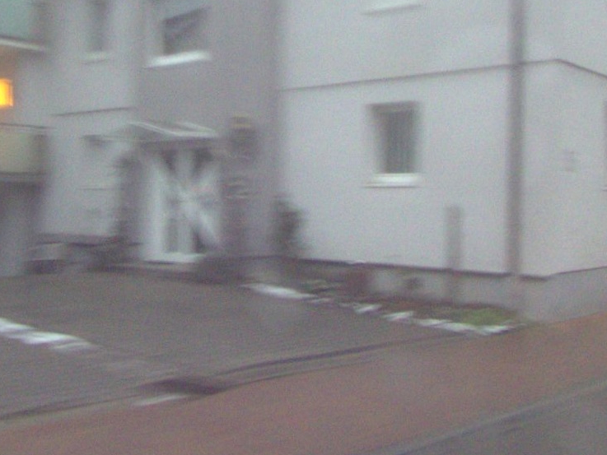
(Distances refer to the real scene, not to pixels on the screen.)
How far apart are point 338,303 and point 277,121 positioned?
3.73 meters

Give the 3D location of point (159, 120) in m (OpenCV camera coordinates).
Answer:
(-2.58, -1.84, 14.36)

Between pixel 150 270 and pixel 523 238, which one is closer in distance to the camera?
pixel 523 238

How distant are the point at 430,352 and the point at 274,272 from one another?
4.48m

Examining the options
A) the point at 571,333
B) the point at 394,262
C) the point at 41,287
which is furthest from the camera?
the point at 394,262

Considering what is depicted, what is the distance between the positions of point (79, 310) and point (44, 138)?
28.8 ft

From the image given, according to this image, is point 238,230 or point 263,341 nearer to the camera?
point 263,341

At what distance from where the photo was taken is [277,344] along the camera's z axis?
27.9 feet

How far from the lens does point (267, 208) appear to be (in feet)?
44.9

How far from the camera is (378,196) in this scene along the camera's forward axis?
12955 millimetres

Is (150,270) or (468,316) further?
(150,270)

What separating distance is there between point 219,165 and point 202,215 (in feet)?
3.57

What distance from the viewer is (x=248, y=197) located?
13507mm

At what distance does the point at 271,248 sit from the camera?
1379 cm

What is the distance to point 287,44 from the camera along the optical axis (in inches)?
545

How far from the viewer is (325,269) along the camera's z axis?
13.6m

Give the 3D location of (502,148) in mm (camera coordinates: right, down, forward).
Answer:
(2670, -1050, 11778)

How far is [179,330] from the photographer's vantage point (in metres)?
8.83

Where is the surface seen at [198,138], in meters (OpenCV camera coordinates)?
(-1.84, -1.49, 14.12)

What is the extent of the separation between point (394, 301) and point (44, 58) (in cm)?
1056

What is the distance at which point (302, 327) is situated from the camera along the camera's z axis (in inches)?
376

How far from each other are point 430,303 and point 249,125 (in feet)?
13.9

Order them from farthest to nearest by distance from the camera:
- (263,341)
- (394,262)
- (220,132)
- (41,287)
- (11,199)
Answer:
(11,199) > (220,132) > (394,262) > (41,287) > (263,341)
